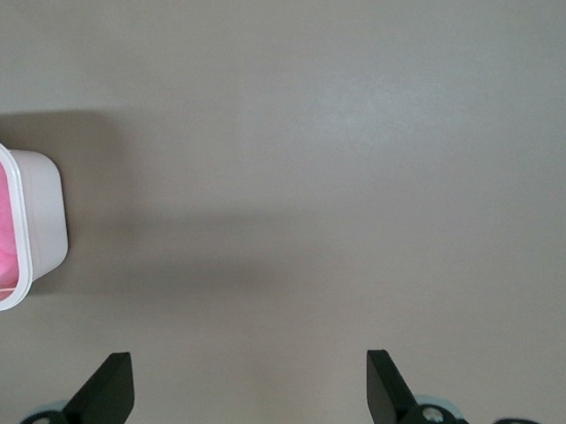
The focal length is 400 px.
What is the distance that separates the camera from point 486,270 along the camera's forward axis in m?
0.622

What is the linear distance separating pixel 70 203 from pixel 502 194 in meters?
0.684

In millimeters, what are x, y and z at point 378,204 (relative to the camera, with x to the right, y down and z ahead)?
(147, -11, 616)

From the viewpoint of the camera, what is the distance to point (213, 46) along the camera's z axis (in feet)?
1.956

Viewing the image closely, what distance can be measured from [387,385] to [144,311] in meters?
0.613

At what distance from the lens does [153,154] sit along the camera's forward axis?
0.626 m

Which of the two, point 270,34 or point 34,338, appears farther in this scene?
point 34,338

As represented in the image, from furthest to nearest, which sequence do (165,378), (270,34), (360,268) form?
(165,378) → (360,268) → (270,34)

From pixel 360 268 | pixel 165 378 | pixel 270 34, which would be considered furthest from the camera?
pixel 165 378

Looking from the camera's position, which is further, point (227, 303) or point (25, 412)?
point (25, 412)

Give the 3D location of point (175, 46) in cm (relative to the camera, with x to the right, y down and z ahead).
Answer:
(-16.4, -25.1, 60.0)

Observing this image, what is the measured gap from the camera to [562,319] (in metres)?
0.626

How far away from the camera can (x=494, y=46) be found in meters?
0.573

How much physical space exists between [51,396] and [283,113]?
64.7 centimetres

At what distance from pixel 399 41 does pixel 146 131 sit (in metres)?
0.405

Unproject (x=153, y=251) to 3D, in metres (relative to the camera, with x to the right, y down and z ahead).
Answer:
(-0.213, 0.064, 0.650)

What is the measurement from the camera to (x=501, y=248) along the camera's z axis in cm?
61.5

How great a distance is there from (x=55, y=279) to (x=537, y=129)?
803 mm

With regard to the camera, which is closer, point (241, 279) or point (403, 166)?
point (403, 166)

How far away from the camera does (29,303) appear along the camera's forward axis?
0.679m

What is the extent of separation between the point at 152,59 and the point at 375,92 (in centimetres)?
34.2

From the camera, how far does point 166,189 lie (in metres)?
0.634

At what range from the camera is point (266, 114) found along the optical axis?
0.606 meters
